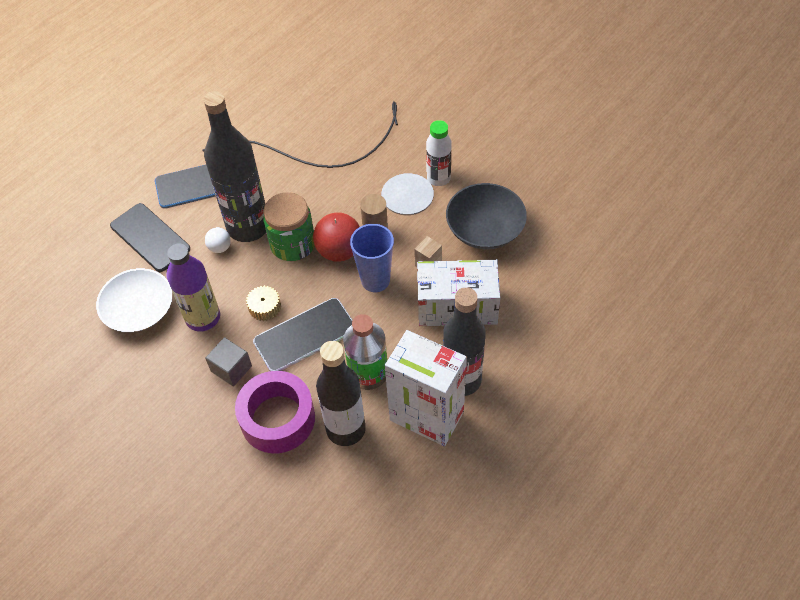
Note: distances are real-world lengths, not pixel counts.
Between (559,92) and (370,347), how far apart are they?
71.0 cm

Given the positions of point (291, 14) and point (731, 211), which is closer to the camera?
point (731, 211)

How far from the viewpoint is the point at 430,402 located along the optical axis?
4.292ft

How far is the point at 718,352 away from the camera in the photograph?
1477 millimetres

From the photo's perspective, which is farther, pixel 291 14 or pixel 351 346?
pixel 291 14

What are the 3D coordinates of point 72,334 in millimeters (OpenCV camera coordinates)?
(-527, 56, 1532)

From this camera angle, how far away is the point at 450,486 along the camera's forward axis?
4.499ft

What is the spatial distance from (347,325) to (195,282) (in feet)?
0.818

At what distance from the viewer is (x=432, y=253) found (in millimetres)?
1537

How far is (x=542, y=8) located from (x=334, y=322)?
839 millimetres

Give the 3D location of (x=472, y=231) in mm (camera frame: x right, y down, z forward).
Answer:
(123, -116, 1615)

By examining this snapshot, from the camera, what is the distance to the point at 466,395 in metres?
1.449

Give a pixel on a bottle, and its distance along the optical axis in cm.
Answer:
(467,336), 131.9 cm

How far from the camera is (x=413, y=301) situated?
1546 millimetres

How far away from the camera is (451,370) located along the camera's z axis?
1280 mm

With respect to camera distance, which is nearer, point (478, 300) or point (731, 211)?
point (478, 300)

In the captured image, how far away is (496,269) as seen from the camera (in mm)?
1480

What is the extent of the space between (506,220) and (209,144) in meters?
0.511
